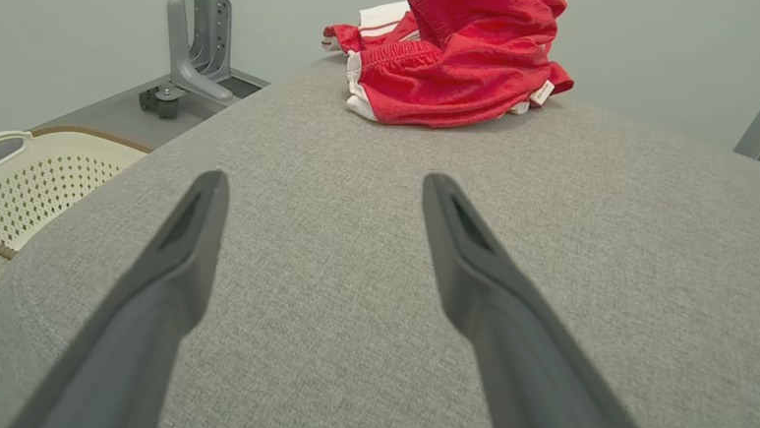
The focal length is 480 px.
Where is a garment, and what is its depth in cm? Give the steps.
Position in the image: (463, 46)
Endpoints: (346, 65), (558, 19)
Span in pixels = √((558 − 346)² + (65 − 19)²) = 217 px
True span ≈ 18.0 cm
Depth = focal length × true span / span in pixels = 480 × 18.0 / 217 = 39.8 cm
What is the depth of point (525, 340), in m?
0.07
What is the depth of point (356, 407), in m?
0.21
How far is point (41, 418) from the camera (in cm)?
5.5
